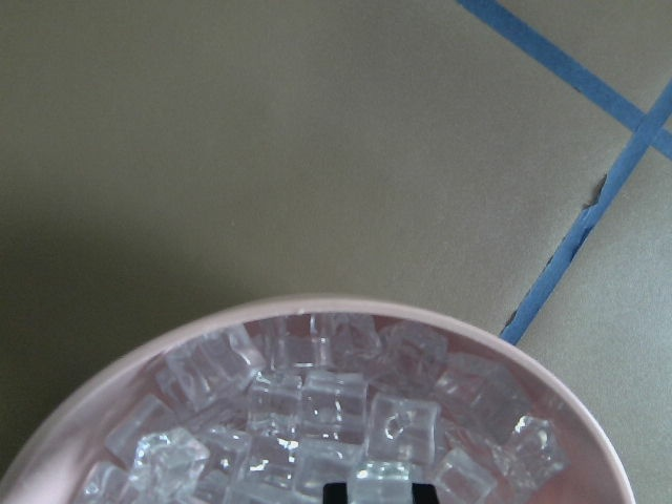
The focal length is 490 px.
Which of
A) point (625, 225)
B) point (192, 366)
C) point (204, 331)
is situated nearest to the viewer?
point (204, 331)

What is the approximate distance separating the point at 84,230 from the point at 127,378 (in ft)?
0.270

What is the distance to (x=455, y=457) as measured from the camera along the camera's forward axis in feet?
0.607

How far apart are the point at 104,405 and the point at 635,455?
0.263m

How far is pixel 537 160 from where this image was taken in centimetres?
22.9

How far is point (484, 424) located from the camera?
0.176 m

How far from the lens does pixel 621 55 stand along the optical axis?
0.737ft

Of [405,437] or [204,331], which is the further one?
[405,437]

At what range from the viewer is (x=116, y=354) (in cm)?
22.5

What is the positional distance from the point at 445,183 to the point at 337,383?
0.107 m

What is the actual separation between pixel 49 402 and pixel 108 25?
171 mm

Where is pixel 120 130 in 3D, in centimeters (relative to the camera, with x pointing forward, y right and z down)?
(21.0, -9.4, -5.2)

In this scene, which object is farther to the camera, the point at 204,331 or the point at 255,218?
the point at 255,218

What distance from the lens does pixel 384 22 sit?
0.699 feet

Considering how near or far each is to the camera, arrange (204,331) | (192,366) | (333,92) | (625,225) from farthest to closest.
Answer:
1. (625,225)
2. (333,92)
3. (192,366)
4. (204,331)

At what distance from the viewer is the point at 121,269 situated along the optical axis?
0.720ft

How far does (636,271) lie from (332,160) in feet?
0.531

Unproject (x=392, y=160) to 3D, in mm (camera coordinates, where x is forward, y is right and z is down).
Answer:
(223, 25, -41)

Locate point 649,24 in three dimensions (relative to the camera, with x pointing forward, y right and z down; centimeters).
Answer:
(22.4, 14.5, -10.5)

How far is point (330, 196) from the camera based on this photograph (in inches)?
8.77

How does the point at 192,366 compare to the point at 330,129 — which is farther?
the point at 330,129

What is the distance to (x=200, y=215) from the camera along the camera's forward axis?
21.9 centimetres

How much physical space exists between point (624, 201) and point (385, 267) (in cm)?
12.1
